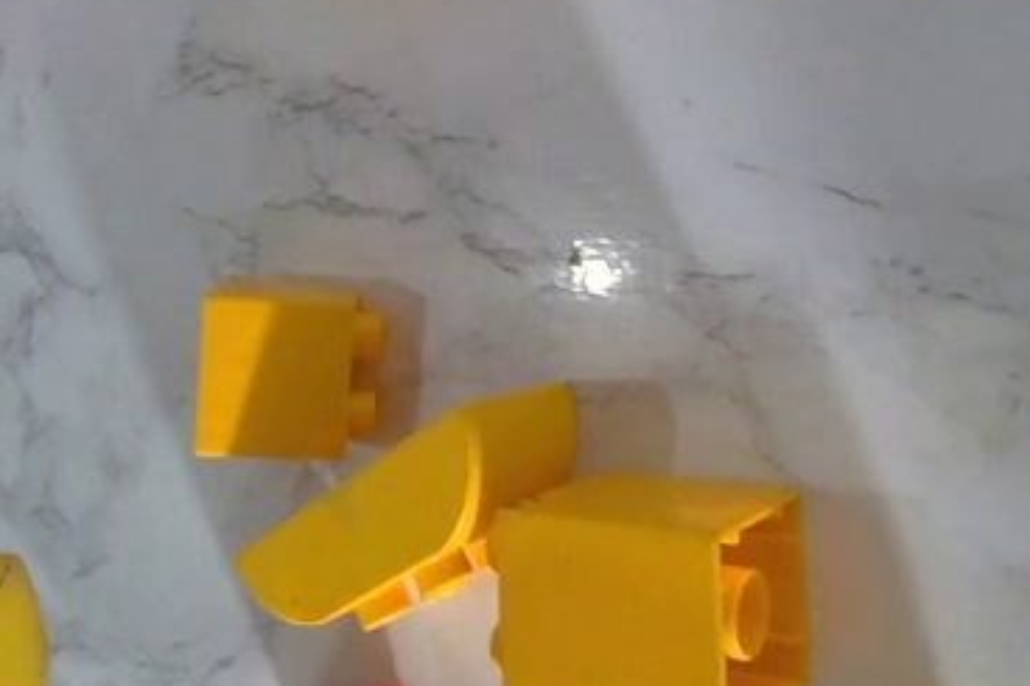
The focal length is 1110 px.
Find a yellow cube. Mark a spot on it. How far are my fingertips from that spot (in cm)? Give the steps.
Where the fingertips would meet: pixel (583, 619), depth: about 9.3 cm
Yellow cube: pixel (653, 592), depth: about 15.6 cm
Forward = object depth - fingertip depth = 15.6 - 9.3 = 6.3 cm
Right of the fingertips: about 1.0 cm
Down from the fingertips: about 2.0 cm
Straight-line distance = sqrt(forward^2 + right^2 + down^2) = sqrt(6.3^2 + 1.0^2 + 2.0^2) = 6.7 cm
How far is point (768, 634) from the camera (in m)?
0.172
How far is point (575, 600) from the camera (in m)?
0.163
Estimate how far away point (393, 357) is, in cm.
22.5
